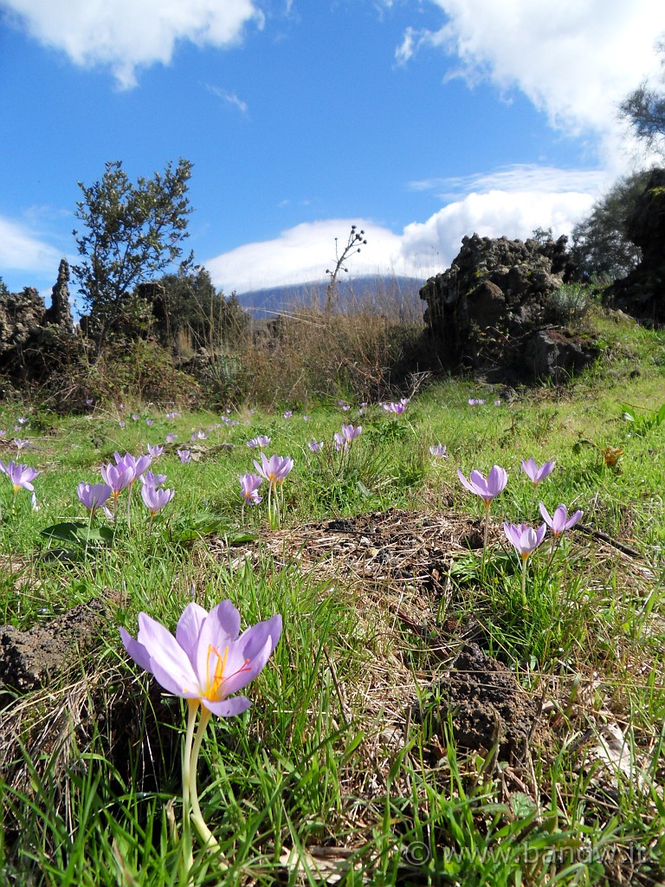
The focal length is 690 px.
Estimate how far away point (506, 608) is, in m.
0.546
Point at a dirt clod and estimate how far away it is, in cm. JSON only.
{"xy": [485, 705], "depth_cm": 43.6}
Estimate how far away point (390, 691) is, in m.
0.473
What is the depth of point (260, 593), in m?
0.489
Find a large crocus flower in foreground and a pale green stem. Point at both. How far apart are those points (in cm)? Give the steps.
Large crocus flower in foreground: pixel (203, 673), depth ≈ 31.8 cm
Pale green stem: pixel (186, 782), depth ≈ 31.0 cm
Gap in the image plane ≈ 4.7 cm
Depth gap = 31.8 − 31.0 = 0.8 cm
Total distance = √(gap in the image plane² + depth gap²) = √(4.7² + 0.8²) = 4.8 cm
